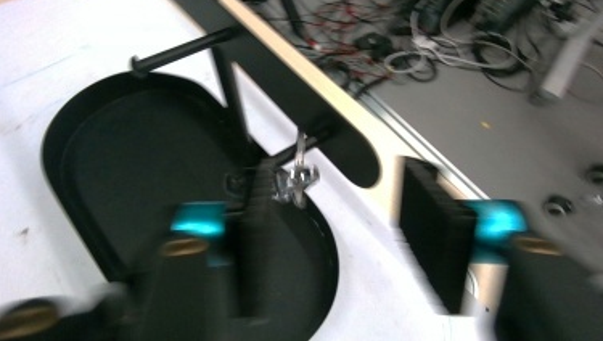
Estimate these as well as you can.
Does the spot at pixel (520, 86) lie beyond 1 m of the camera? yes
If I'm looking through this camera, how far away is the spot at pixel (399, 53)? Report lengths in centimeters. around 139.2 cm
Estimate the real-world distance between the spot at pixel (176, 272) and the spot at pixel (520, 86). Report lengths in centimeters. around 161.8 cm
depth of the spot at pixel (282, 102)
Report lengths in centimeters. around 14.1 cm
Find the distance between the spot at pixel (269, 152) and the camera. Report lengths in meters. around 0.338 m
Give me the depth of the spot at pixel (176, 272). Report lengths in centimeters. around 6.1 cm
